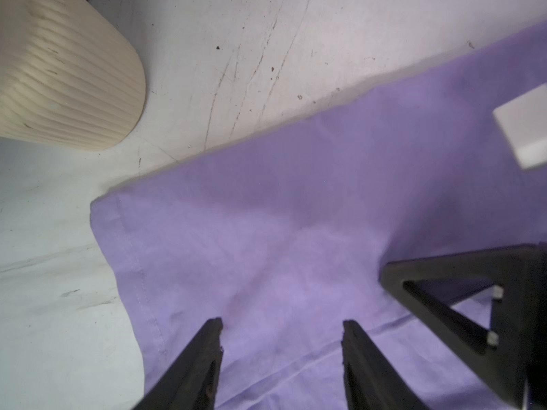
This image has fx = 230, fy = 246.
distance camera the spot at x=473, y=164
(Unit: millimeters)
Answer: 156 mm.
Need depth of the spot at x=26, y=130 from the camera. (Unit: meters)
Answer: Around 0.141 m.
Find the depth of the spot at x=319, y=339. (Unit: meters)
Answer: It's roughly 0.169 m from the lens.
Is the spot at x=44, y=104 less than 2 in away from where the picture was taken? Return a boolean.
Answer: False
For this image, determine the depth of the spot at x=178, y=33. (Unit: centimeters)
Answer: The depth is 19.1 cm.
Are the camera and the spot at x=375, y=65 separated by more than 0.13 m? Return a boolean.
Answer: True
